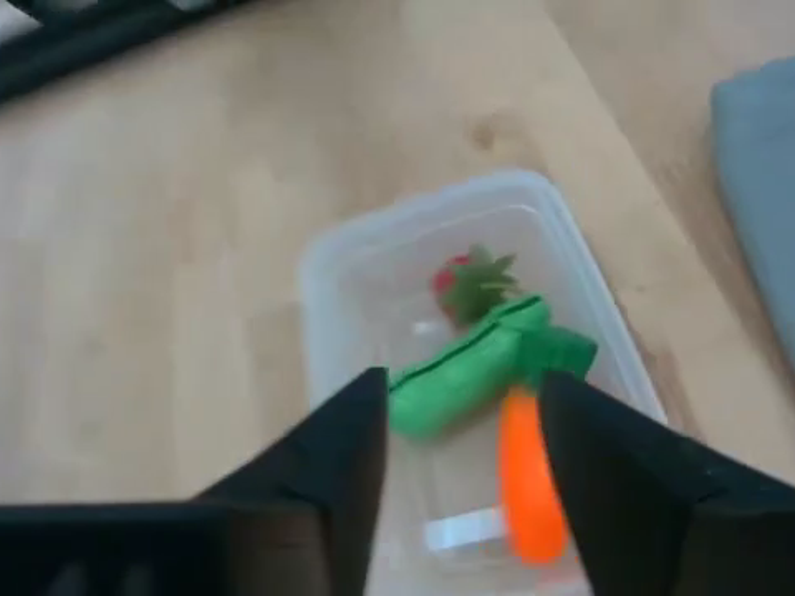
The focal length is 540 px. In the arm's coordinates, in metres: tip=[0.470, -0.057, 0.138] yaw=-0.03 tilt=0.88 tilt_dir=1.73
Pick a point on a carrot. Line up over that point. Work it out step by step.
Carrot: pixel (535, 520)
Where the gripper would land: (512, 492)
Offset right in the image ≈ 0.007 m
Offset up in the image ≈ -0.011 m
Image right, in the arm's axes = (cos(yaw), sin(yaw)) = (cos(-0.03), sin(-0.03)) = (1.000, -0.030)
Image up, in the arm's axes = (-sin(yaw), cos(yaw)) = (0.030, 1.000)
Move = offset right × image right + offset up × image up = 0.007 × (1.000, -0.030) + (-0.011) × (0.030, 1.000) = (0.007, -0.011) m
Goal = tip + move = (0.470, -0.057) + (0.007, -0.011) = (0.477, -0.068) m
Distance to move = √(0.007² + (-0.011)²) = 0.013 m
Lined up before the move (within 0.02 m)? 0.013 < 0.02, so yes
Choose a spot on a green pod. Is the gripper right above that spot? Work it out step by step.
Green pod: pixel (451, 383)
Where the gripper would land: (512, 492)
Offset right in the image ≈ -0.021 m
Offset up in the image ≈ 0.044 m
Image right, in the arm's axes = (cos(yaw), sin(yaw)) = (cos(-0.03), sin(-0.03)) = (1.000, -0.030)
Image up, in the arm's axes = (-sin(yaw), cos(yaw)) = (0.030, 1.000)
Move = offset right × image right + offset up × image up = -0.021 × (1.000, -0.030) + 0.044 × (0.030, 1.000) = (-0.020, 0.045) m
Goal = tip + move = (0.470, -0.057) + (-0.020, 0.045) = (0.450, -0.012) m
Distance to move = √((-0.020)² + 0.045²) = 0.049 m
Lined up (within 0.02 m)? 0.049 ≥ 0.02, so no
